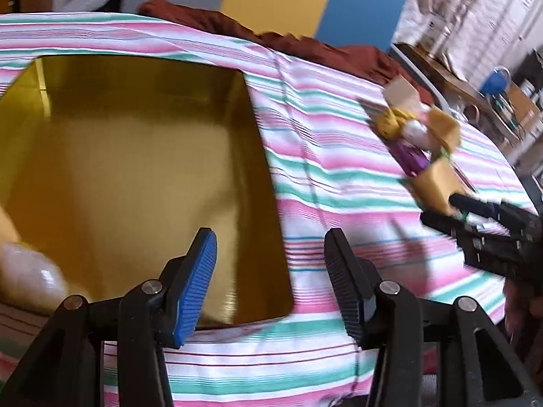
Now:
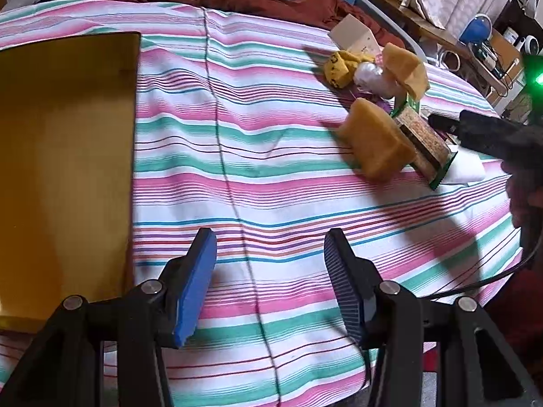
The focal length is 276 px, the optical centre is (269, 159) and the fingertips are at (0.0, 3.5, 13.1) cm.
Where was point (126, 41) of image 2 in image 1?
[228, 76]
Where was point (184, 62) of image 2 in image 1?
[270, 102]
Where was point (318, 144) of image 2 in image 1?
[379, 186]
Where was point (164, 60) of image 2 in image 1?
[254, 97]
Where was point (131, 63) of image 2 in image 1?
[227, 96]
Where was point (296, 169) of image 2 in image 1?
[366, 204]
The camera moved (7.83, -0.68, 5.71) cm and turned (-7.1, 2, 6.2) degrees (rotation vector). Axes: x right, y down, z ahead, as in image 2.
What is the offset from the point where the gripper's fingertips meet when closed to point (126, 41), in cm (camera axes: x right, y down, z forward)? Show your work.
Match in image 1: (228, 76)
Lens distortion: too large to triangulate
Estimated depth ≈ 24.2 cm
Right of the camera ≈ -15.0 cm
Down from the camera ≈ -12.4 cm
Offset = (right, down, depth) − fingertips = (-15.0, -12.4, 24.2) − (0.0, 3.5, 13.1) = (-15.0, -15.9, 11.1) cm
Would closing now pinch that exact spot? no
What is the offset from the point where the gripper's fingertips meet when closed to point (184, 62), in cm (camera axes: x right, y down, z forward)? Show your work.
Match in image 1: (270, 102)
Lens distortion: too large to triangulate
Estimated depth ≈ 29.5 cm
Right of the camera ≈ -9.8 cm
Down from the camera ≈ -11.2 cm
Offset = (right, down, depth) − fingertips = (-9.8, -11.2, 29.5) − (0.0, 3.5, 13.1) = (-9.8, -14.7, 16.4) cm
Would closing now pinch that exact spot? no
